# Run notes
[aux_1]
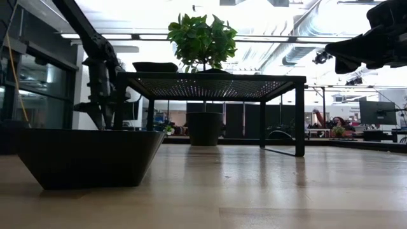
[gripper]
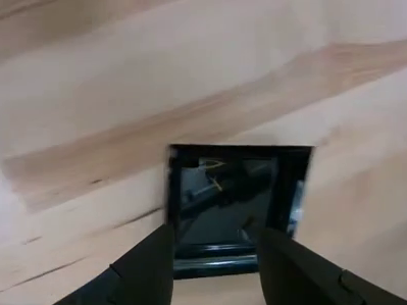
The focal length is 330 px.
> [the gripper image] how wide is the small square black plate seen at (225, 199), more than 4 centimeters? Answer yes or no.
yes
